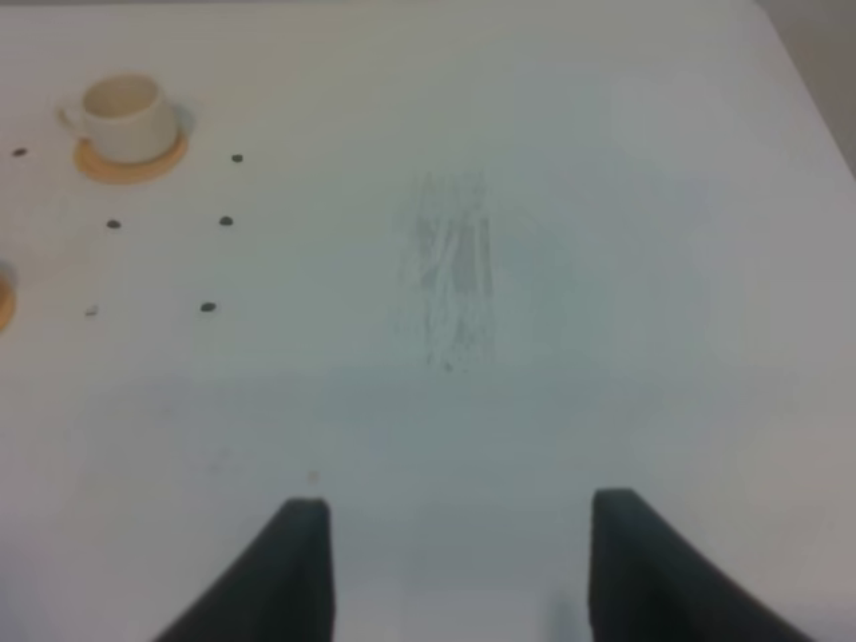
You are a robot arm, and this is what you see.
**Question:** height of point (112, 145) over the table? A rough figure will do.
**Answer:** It's 24 mm up.

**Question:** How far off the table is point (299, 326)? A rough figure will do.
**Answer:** It's 0 mm up.

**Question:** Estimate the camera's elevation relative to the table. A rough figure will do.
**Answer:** It's 346 mm up.

